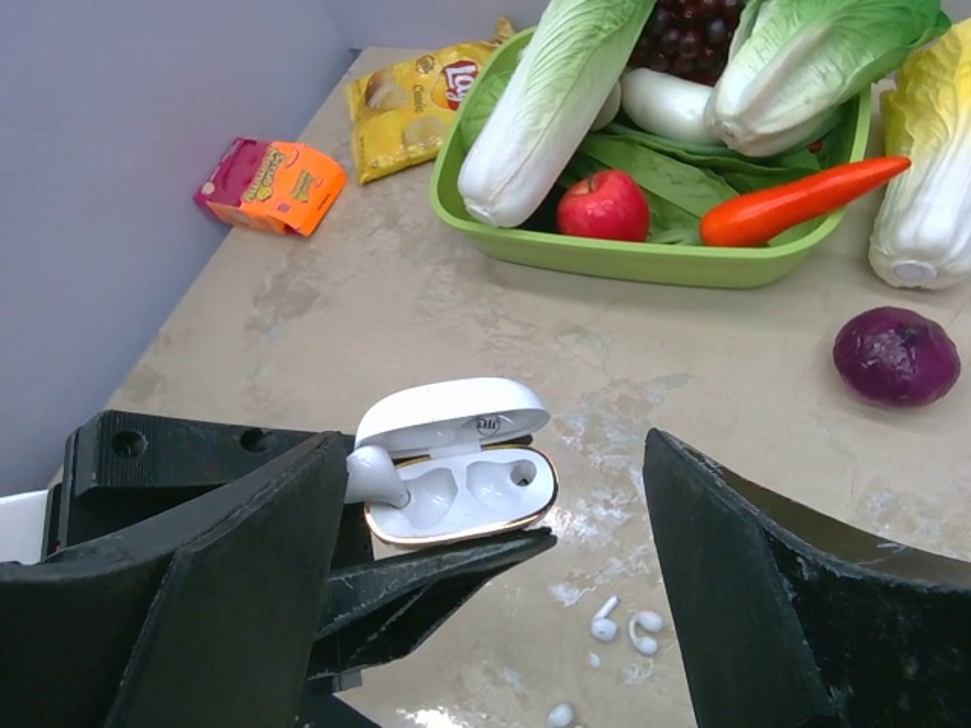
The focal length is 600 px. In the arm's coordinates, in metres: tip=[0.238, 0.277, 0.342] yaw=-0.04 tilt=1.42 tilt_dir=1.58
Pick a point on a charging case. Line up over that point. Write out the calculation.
Charging case: at (463, 492)
Going straight down, the gripper lands at: (515, 476)
Gap right in the picture: about -0.014 m
Gap up in the picture: about -0.005 m
Picture right, in the arm's axes = (cos(yaw), sin(yaw)) = (cos(-0.04), sin(-0.04)) = (0.999, -0.040)
Picture up, in the arm's axes = (-sin(yaw), cos(yaw)) = (0.040, 0.999)
Move = gap right * picture right + gap up * picture up = -0.014 * (0.999, -0.040) + (-0.005) * (0.040, 0.999) = (-0.014, -0.004) m
New position = tip + move = (0.238, 0.277) + (-0.014, -0.004) = (0.224, 0.273) m
Distance to move = sqrt((-0.014)^2 + (-0.004)^2) = 0.015 m
Lined up before the move (within 0.02 m)? 0.015 < 0.02, so yes
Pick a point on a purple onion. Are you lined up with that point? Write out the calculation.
Purple onion: at (895, 357)
Going straight down, the gripper lands at: (515, 476)
Gap right in the picture: about 0.201 m
Gap up in the picture: about 0.154 m
Picture right, in the arm's axes = (cos(yaw), sin(yaw)) = (cos(-0.04), sin(-0.04)) = (0.999, -0.040)
Picture up, in the arm's axes = (-sin(yaw), cos(yaw)) = (0.040, 0.999)
Move = gap right * picture right + gap up * picture up = 0.201 * (0.999, -0.040) + 0.154 * (0.040, 0.999) = (0.207, 0.146) m
New position = tip + move = (0.238, 0.277) + (0.207, 0.146) = (0.445, 0.423) m
Distance to move = sqrt(0.207^2 + 0.146^2) = 0.253 m
Lined up (within 0.02 m)? 0.253 >= 0.02, so no
